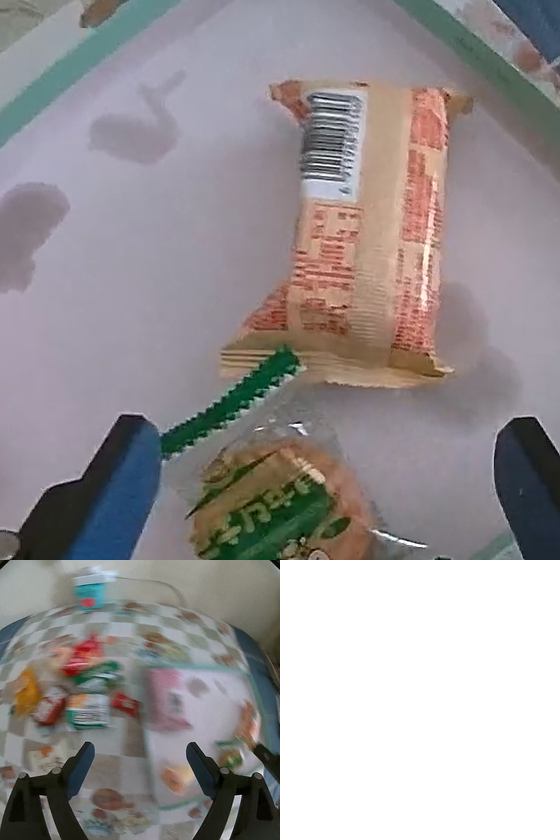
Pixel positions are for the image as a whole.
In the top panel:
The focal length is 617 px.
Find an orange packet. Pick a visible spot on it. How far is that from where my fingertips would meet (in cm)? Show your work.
Where the fingertips would meet: at (325, 430), depth ≈ 12.9 cm
Orange packet: at (370, 237), depth ≈ 16.5 cm
Ahead = object depth - fingertip depth = 16.5 - 12.9 = 3.6 cm
Right of the fingertips ≈ 1.2 cm
Down from the fingertips ≈ -4.3 cm
Distance = sqrt(ahead^2 + right^2 + down^2) = sqrt(3.6^2 + 1.2^2 + (-4.3)^2) = 5.7 cm
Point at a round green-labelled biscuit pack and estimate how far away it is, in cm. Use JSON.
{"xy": [281, 522], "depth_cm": 15.9}
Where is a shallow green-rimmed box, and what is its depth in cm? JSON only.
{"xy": [470, 36], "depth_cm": 19.2}
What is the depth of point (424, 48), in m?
0.22
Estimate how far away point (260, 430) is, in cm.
17.9
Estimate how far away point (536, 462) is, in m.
0.09
